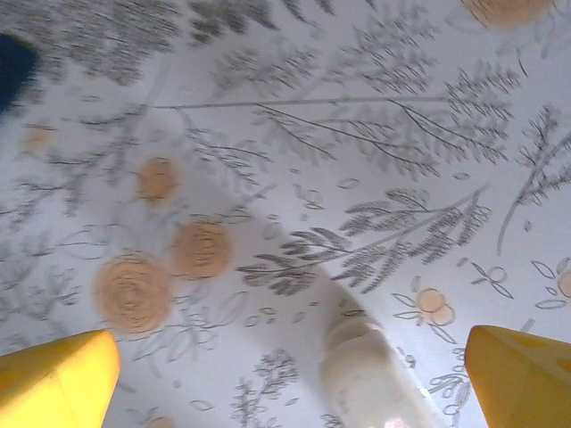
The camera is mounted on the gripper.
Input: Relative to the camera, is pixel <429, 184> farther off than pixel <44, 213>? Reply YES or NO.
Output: NO
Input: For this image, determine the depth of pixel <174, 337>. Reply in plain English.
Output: 0.162 m.
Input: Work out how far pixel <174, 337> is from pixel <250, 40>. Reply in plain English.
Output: Just about 0.141 m.
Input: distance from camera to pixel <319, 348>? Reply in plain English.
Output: About 0.154 m from the camera.
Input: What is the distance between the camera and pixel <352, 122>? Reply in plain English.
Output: Roughly 0.152 m.
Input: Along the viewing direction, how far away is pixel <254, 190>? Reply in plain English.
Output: That's 0.157 m.
